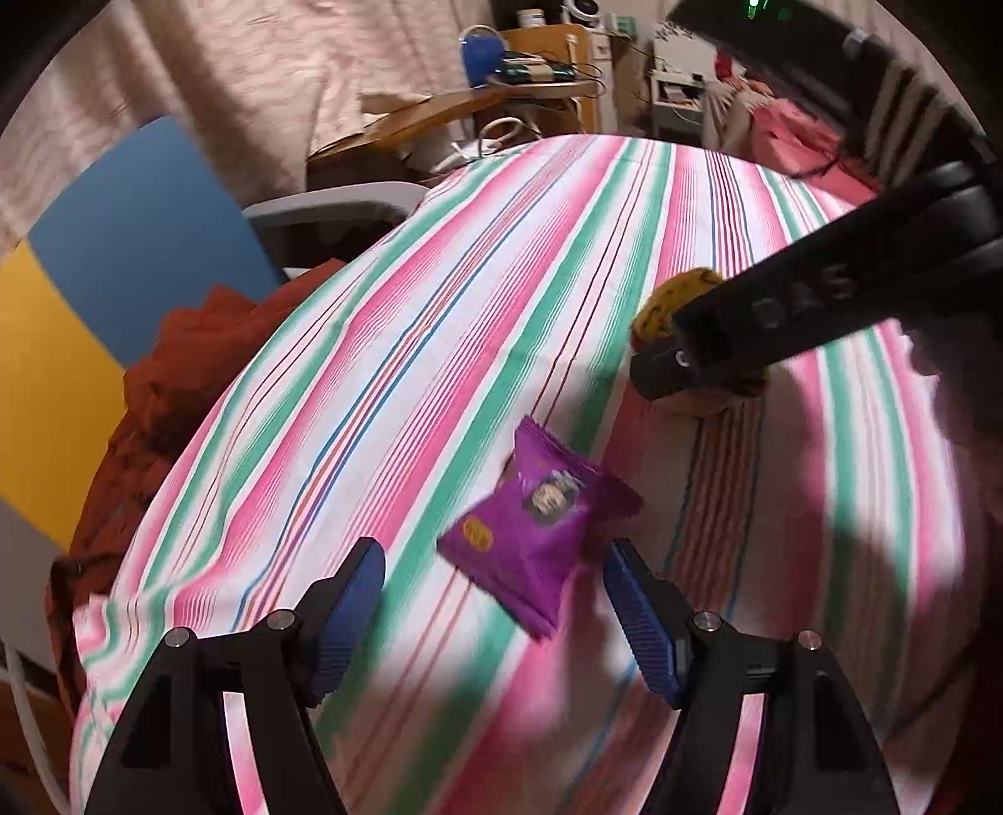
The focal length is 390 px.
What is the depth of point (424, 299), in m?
0.238
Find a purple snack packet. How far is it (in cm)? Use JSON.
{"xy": [532, 526], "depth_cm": 12.3}
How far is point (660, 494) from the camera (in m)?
0.148
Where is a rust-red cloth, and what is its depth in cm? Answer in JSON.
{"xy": [187, 350], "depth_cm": 23.0}
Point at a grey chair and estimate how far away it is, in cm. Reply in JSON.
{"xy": [340, 207], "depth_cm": 44.8}
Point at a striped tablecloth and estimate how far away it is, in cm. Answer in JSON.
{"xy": [503, 282], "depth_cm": 23.6}
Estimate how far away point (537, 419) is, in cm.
17.8
